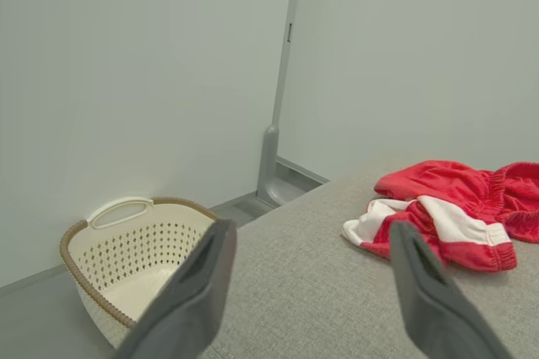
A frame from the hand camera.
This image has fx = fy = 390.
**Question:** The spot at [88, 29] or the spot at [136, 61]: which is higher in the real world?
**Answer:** the spot at [88, 29]

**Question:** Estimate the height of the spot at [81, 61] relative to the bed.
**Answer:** 2.3 inches

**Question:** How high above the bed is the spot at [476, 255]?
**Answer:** 1.2 inches

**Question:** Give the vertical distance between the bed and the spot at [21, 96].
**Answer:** 1.0 inches

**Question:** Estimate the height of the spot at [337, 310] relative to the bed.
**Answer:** 0.0 inches

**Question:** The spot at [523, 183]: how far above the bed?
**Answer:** 1.5 inches

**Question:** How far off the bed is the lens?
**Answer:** 8.1 inches

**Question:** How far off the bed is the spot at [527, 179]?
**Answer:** 1.5 inches

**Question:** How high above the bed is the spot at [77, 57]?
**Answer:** 2.5 inches

